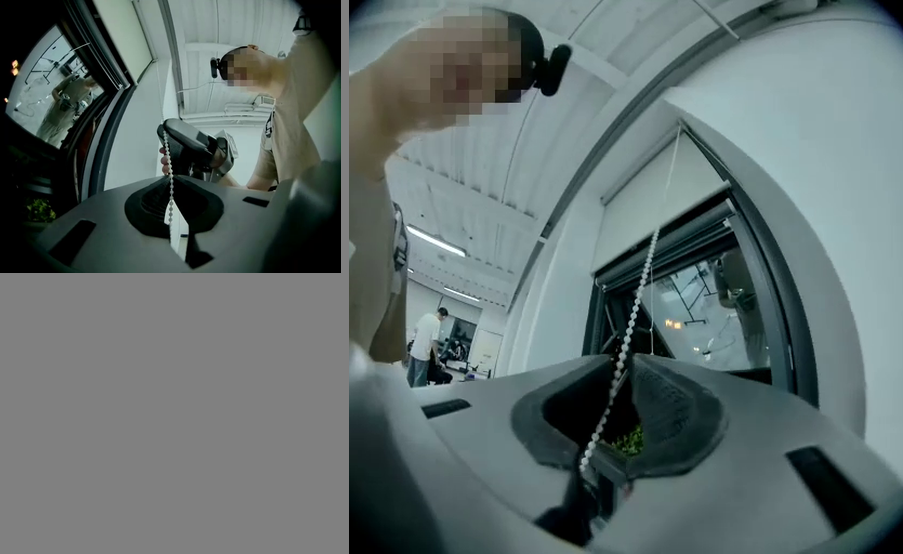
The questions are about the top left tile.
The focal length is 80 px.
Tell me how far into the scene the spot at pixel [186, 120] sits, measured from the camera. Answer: 182.5 centimeters
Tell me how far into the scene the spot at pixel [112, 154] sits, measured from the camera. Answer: 30.9 centimeters
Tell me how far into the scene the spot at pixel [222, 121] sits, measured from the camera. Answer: 188.5 centimeters
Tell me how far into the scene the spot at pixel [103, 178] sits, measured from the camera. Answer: 25.6 centimeters
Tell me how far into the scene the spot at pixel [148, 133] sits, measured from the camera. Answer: 31.7 centimeters
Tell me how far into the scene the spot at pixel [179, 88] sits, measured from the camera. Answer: 149.1 centimeters
